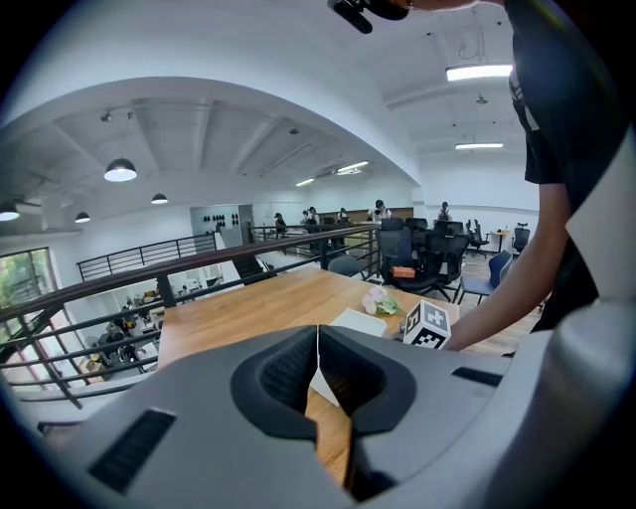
Q1. Is the gap between the camera and the spot at pixel [243, 189] smaller than 1000 centimetres? Yes or no?
A1. yes

Q2. Work out which of the spot at pixel [210, 207] and the spot at pixel [401, 249] is closer to the camera.
A2. the spot at pixel [401, 249]

Q3. Give the depth of the spot at pixel [309, 176] relative to the camera. Use centimeters. Write numbers in words.
A3. six hundred fourteen centimetres

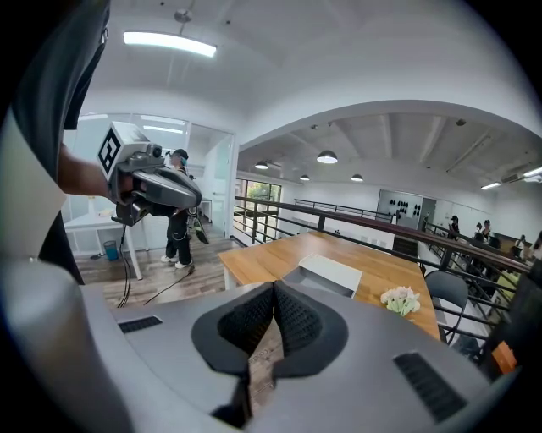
Q4. Is the gap between the camera and the spot at pixel [370, 227] smaller than 40 centimetres? Yes or no?
A4. no

Q5. Work out which of the spot at pixel [329, 266] and the spot at pixel [183, 250] is closer to the camera.
A5. the spot at pixel [329, 266]

Q6. Give the depth of the spot at pixel [321, 262] relative to the camera. Use centimeters. Write numbers in words.
A6. fifty-five centimetres

